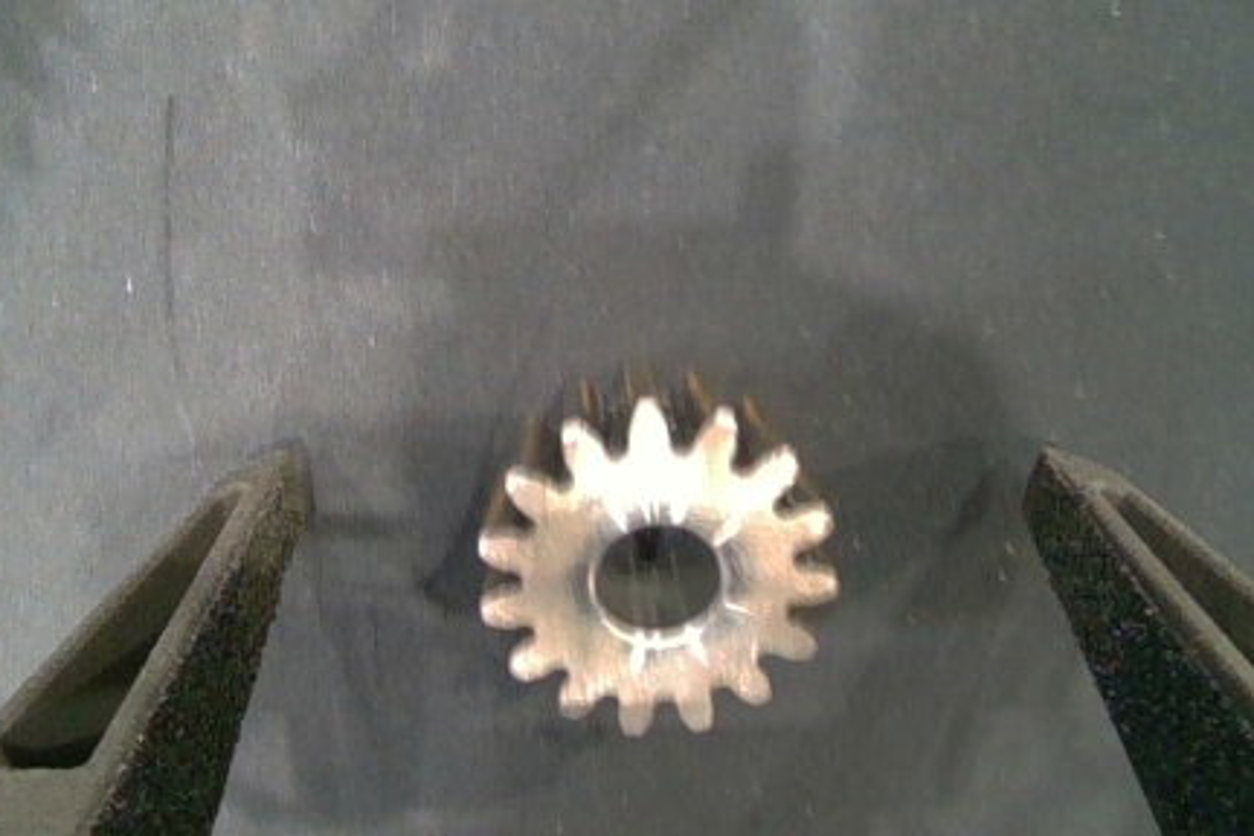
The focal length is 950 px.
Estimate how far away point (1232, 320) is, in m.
0.122
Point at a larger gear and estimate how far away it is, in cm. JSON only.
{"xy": [651, 492], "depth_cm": 10.4}
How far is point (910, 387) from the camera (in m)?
0.126
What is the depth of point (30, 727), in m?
0.082
